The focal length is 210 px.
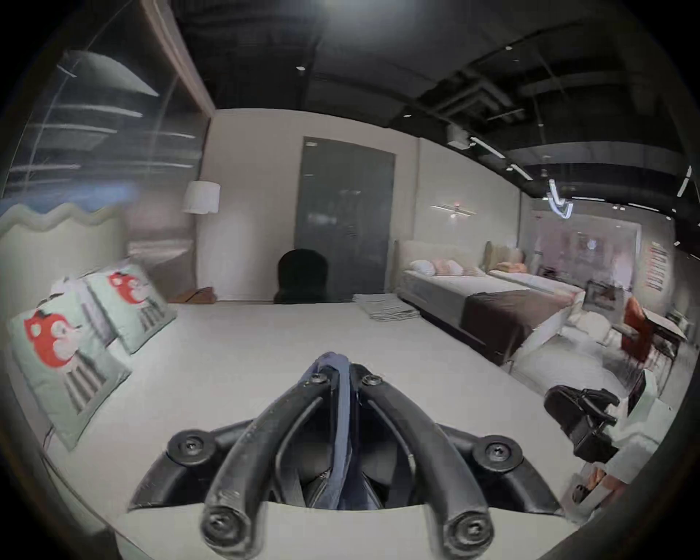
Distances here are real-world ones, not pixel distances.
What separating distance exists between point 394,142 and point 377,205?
110.7 cm

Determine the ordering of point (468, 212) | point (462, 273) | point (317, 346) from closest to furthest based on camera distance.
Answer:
1. point (317, 346)
2. point (462, 273)
3. point (468, 212)

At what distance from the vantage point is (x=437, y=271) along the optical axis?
276.4 centimetres

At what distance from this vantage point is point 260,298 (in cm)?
261.0

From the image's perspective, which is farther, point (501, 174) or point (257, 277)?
point (501, 174)

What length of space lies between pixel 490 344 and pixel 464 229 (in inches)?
107.98

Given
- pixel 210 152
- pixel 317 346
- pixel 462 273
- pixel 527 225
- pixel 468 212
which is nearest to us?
pixel 317 346

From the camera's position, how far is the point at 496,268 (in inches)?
152.33

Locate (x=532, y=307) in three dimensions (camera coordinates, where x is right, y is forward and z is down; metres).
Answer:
(1.753, 1.484, 0.271)

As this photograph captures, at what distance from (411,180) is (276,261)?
2.417 metres

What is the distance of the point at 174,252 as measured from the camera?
1.652 meters

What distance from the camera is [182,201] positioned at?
170.4 centimetres

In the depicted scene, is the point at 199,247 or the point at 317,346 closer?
the point at 317,346

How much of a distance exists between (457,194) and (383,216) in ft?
5.374

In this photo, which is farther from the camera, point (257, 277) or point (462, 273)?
point (462, 273)

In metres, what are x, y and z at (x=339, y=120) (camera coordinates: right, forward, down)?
(-0.156, 2.424, -2.300)

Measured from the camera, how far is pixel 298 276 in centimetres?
185.9

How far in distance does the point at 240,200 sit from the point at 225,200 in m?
0.197

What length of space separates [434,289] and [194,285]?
2967mm

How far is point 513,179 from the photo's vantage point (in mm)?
3824

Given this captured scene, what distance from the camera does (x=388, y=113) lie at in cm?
224.4

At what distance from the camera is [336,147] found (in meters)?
2.528

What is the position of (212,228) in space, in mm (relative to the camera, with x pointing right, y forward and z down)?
(-1746, 2191, -650)
